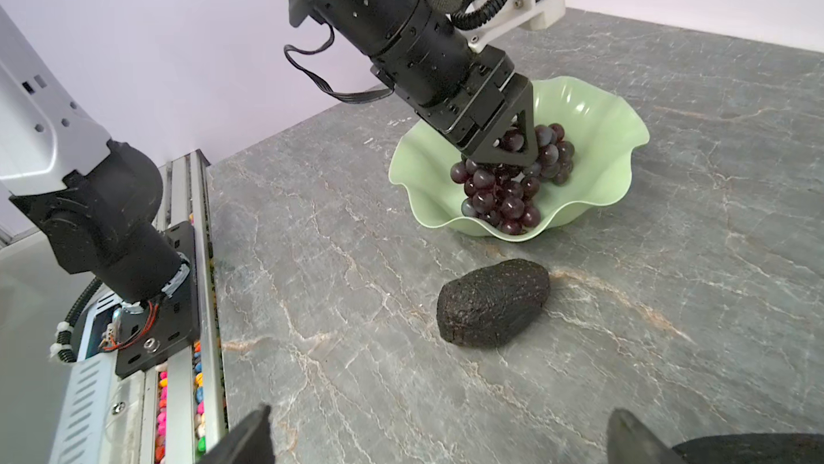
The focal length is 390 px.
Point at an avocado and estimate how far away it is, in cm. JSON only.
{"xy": [491, 302], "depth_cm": 26.2}
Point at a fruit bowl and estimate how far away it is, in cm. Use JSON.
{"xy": [606, 131], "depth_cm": 36.2}
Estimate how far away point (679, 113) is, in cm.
43.0
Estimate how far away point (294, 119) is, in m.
0.725
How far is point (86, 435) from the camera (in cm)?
31.5
